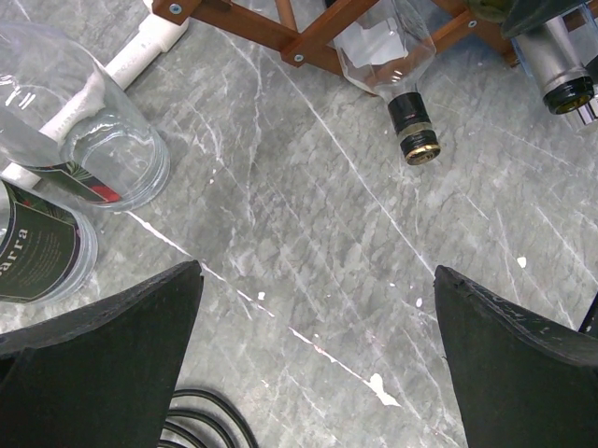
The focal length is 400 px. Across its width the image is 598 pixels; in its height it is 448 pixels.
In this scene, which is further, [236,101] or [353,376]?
[236,101]

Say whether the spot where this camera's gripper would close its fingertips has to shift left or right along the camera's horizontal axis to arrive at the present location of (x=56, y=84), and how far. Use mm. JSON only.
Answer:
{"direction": "left", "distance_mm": 162}

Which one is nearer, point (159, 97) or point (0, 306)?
point (0, 306)

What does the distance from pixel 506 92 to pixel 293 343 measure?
0.336m

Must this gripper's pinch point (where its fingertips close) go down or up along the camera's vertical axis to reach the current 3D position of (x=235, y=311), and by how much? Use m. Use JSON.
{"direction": "down", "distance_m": 0.060}

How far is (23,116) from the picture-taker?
0.887 ft

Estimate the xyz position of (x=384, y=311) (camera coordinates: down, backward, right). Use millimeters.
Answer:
(79, -357, 77)

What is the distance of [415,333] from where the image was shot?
1.150 ft

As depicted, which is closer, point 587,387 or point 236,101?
point 587,387

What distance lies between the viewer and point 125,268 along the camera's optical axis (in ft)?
1.254

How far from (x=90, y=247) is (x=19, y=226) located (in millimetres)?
87

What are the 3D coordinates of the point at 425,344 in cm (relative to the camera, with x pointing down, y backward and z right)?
(10.7, -34.7, 11.2)

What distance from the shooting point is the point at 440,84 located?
1.365ft

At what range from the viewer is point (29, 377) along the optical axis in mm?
70

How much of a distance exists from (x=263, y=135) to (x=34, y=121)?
0.194 m

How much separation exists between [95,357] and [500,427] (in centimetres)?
9.0

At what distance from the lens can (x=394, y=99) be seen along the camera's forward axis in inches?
12.57

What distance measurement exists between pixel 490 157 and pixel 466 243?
0.310 feet

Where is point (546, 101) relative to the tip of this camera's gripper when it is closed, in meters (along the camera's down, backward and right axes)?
(-0.098, -0.096, 0.152)

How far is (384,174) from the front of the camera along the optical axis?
0.393 metres

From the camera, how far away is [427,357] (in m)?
0.345

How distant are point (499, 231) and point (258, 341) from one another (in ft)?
0.809

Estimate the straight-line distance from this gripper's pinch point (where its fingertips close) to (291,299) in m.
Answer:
0.222

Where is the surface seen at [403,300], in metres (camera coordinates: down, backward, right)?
(0.069, -0.359, 0.095)

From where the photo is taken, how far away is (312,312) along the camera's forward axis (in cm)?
36.1

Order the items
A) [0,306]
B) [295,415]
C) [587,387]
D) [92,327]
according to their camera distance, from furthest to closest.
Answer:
[0,306] → [295,415] → [92,327] → [587,387]

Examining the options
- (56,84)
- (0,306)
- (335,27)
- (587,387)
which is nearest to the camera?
(587,387)
